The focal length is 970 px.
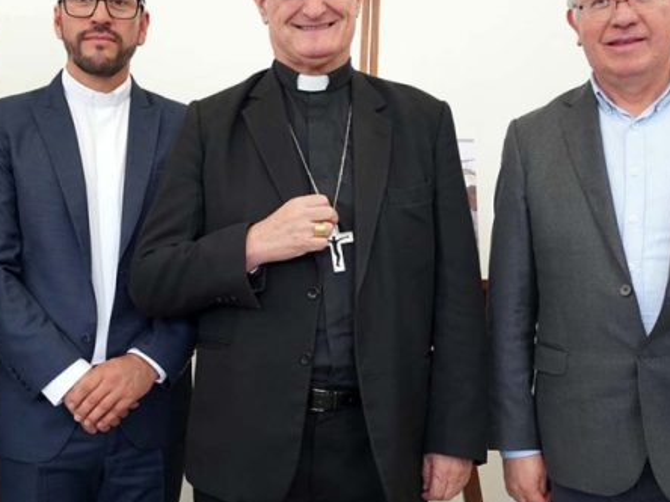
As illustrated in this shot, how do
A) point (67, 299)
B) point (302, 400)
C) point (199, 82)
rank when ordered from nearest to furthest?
1. point (302, 400)
2. point (67, 299)
3. point (199, 82)

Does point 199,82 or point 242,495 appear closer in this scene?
point 242,495

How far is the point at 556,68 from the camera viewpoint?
3342mm

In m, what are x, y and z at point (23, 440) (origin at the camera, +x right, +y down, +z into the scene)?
(-0.70, 0.43, 2.12)

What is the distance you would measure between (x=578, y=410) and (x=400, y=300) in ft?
1.32

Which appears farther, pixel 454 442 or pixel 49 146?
pixel 49 146

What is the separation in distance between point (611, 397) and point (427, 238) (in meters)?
0.45

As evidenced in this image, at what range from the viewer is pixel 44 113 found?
2226mm

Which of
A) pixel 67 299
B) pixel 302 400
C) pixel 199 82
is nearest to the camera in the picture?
pixel 302 400

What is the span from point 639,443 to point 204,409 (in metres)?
0.81

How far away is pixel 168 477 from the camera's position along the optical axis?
2.21 meters

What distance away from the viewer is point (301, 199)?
1747 millimetres

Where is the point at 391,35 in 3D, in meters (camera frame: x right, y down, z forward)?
(0.19, -0.73, 3.32)

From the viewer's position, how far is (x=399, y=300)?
182cm

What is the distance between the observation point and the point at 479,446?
1851mm

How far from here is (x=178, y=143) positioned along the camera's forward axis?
193 cm

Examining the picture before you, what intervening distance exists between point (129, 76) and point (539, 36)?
1551mm

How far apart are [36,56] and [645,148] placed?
6.94 ft

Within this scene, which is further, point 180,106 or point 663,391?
point 180,106

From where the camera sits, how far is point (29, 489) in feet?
6.94

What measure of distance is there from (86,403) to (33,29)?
1.67 meters

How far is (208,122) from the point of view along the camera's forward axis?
1929 mm

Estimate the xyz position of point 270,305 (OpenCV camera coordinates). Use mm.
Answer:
(-120, 101, 1797)
